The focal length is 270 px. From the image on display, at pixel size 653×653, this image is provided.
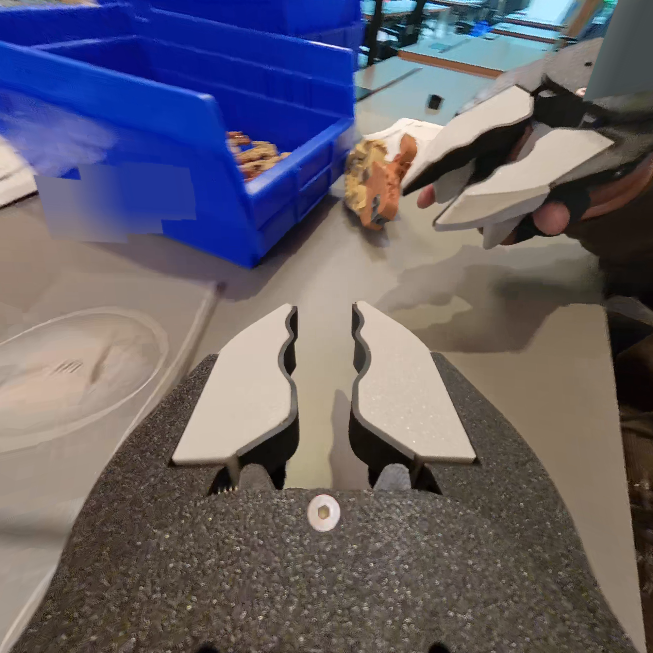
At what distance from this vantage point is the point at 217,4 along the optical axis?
291 mm

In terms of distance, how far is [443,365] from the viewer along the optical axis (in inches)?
3.50

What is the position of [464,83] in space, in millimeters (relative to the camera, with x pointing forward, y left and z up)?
(1121, -563, 993)

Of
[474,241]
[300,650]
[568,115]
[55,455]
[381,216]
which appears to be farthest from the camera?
[474,241]

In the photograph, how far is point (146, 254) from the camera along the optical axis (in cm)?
25.4

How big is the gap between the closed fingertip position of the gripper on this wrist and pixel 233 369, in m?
0.068

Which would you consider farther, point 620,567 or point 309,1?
point 309,1

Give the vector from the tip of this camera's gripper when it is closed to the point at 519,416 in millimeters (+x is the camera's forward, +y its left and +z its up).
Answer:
(44, -133, -72)

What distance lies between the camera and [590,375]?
0.699 feet

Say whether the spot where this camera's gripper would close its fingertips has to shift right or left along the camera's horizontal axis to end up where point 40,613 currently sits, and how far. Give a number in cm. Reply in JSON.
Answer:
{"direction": "left", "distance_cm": 4.3}

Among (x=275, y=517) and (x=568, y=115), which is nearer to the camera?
(x=275, y=517)

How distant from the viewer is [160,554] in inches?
1.76

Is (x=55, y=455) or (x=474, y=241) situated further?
(x=474, y=241)

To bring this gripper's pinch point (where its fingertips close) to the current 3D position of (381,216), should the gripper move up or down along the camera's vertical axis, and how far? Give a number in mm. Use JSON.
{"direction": "up", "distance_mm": 99}

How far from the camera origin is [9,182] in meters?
0.298

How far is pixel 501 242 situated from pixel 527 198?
0.236ft

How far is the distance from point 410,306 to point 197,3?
1.315 feet

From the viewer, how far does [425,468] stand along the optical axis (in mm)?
62

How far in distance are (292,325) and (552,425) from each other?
0.633ft

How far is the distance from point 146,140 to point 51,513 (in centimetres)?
21.4

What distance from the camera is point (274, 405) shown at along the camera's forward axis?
7.5 centimetres

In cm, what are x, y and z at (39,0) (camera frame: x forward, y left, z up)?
(158.5, 165.9, 188.4)

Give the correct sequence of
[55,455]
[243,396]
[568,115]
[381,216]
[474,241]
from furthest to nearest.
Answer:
[474,241] → [381,216] → [568,115] → [55,455] → [243,396]

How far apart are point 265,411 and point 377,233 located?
0.274 metres

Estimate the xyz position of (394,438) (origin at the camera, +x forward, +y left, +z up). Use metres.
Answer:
(0.067, -0.017, -0.027)

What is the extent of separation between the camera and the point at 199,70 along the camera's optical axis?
326mm

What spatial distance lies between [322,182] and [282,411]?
0.871 ft
